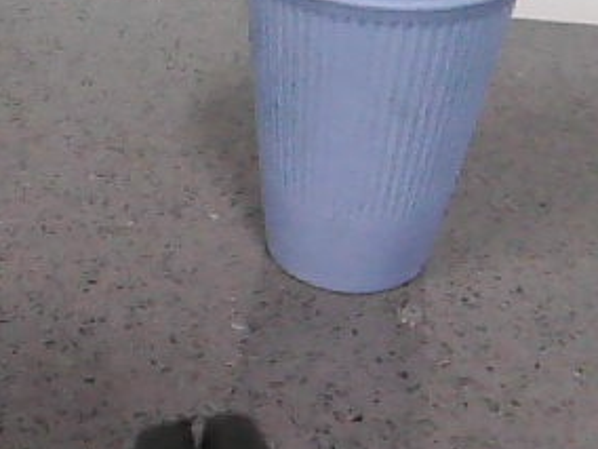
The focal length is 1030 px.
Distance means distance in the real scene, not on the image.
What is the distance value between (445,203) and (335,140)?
0.054m

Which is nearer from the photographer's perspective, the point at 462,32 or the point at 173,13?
the point at 462,32

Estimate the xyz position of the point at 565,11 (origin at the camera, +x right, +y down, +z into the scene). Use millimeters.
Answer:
(132, -106, 528)

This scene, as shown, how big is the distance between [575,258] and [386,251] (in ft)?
0.259

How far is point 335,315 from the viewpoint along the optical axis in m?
0.329

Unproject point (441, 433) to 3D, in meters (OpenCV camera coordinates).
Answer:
(0.039, 0.058, 0.291)

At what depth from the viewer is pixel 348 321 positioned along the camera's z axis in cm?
32.6

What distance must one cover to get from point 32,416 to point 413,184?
0.422 feet

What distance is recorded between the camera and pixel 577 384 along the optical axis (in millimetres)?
313

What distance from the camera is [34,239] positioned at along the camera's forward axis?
0.350 metres

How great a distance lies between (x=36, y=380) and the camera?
294 mm

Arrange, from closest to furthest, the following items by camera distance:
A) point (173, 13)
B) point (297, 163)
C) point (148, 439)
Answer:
point (148, 439) < point (297, 163) < point (173, 13)

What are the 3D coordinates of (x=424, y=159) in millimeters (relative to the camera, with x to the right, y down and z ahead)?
(36, -19, 303)

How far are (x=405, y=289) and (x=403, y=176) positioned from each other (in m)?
0.052

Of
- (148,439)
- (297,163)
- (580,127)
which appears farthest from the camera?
(580,127)

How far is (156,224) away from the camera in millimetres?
362

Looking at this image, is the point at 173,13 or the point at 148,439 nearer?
the point at 148,439

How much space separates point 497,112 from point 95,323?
0.213 meters

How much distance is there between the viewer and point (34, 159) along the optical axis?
0.393 metres

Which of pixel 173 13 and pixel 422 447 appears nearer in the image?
pixel 422 447

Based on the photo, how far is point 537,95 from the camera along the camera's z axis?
463 mm

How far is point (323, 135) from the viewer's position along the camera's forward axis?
11.60 inches

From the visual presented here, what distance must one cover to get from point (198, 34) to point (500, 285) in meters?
0.216
